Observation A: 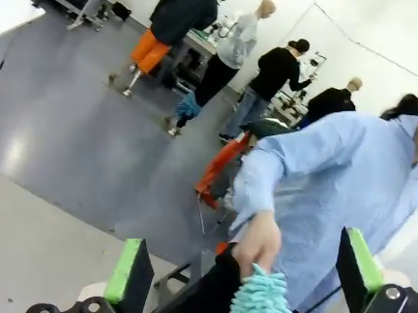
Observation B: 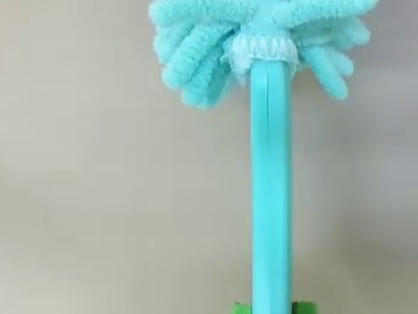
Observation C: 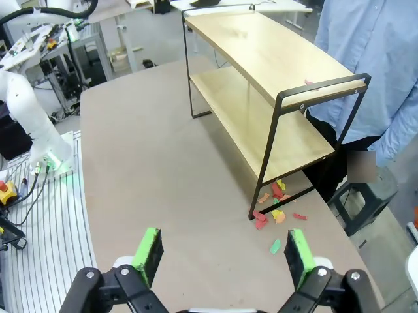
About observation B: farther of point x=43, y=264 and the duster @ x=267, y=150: Point x=43, y=264
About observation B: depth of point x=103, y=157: 0.3 m
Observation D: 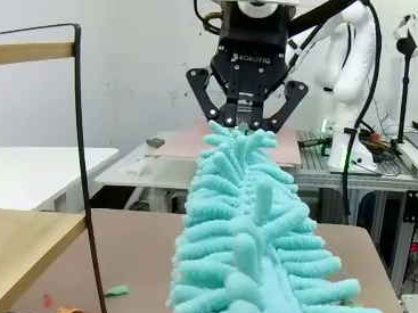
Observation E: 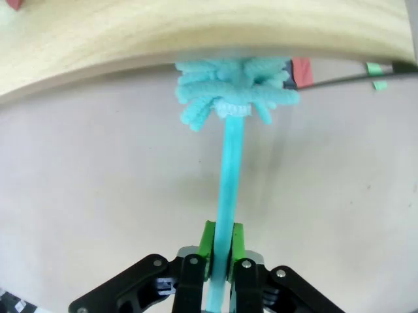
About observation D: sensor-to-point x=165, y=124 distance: 3.4 m
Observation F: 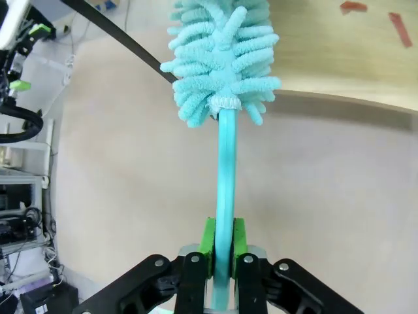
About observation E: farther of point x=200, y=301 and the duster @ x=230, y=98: The duster @ x=230, y=98
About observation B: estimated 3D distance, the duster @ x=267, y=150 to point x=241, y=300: 0.2 m
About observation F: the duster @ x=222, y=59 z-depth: 0.1 m
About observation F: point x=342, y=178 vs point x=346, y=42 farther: Point x=342, y=178
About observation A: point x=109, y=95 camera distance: 3.3 m
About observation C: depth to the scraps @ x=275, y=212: 0.6 m
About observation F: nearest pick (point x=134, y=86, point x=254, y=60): Point x=254, y=60
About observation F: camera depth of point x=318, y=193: 0.4 m
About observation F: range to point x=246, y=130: 0.4 m
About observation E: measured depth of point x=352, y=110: 0.2 m
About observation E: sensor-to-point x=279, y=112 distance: 0.2 m
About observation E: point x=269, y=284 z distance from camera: 0.1 m
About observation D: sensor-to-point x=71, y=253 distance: 0.7 m
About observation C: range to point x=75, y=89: 2.0 m
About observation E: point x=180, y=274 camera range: 0.1 m
